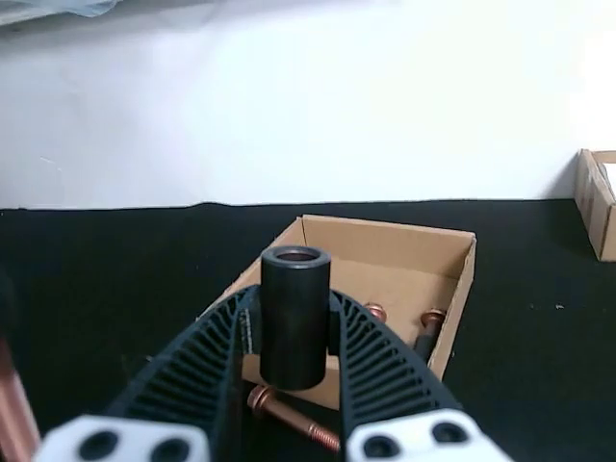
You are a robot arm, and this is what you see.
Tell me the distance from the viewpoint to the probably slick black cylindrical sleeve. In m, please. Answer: roughly 0.118 m
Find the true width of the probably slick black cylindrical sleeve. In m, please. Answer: roughly 0.018 m
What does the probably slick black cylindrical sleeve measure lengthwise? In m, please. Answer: roughly 0.041 m
